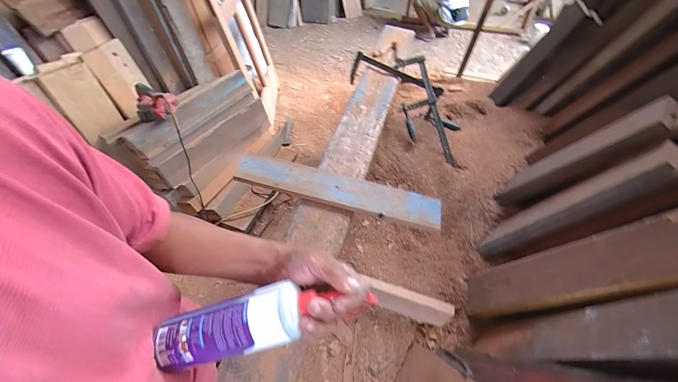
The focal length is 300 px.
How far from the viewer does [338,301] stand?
13.11 inches

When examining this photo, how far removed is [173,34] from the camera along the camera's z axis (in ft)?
4.674

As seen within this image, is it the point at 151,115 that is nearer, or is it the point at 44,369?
the point at 44,369

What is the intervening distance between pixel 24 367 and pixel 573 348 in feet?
2.830

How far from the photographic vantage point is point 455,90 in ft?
6.583

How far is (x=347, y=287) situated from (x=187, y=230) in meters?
0.243

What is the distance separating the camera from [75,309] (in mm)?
227

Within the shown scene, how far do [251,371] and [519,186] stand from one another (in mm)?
1030

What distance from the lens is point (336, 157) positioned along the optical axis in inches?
44.67

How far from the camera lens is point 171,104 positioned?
1267mm

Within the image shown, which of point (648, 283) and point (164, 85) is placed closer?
point (648, 283)

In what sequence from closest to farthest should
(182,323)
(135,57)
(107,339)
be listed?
(107,339) < (182,323) < (135,57)

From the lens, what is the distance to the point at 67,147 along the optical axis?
0.787ft

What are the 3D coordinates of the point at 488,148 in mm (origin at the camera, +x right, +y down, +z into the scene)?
(677, -194, 1344)

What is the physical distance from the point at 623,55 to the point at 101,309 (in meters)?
1.599

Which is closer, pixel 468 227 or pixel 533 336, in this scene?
pixel 533 336

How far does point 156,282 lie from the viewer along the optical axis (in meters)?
0.346

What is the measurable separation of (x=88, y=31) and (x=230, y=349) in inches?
63.75

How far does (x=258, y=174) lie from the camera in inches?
39.59

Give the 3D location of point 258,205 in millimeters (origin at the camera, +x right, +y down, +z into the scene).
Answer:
(-446, 80, 1639)

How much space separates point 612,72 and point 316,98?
6.288 ft

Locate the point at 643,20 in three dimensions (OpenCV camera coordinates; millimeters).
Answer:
(1047, -586, 1016)

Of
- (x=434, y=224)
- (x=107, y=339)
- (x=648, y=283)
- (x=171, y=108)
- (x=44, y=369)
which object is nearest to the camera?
(x=44, y=369)
